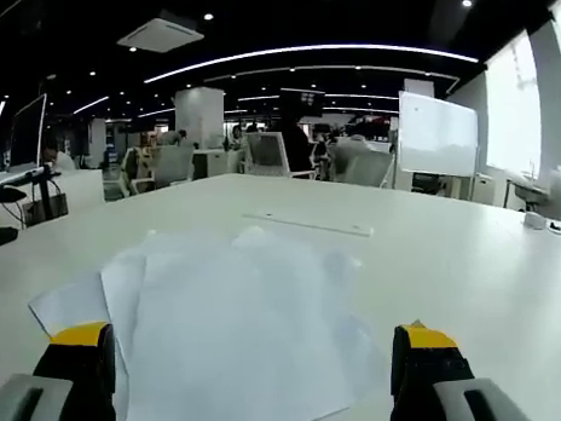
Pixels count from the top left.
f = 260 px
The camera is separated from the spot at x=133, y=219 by 21 in.
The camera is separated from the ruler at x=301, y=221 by 22 in.
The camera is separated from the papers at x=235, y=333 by 9 in.
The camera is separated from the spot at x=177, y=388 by 6 in.
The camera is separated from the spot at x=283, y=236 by 19 in.
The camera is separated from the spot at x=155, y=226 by 20 in.
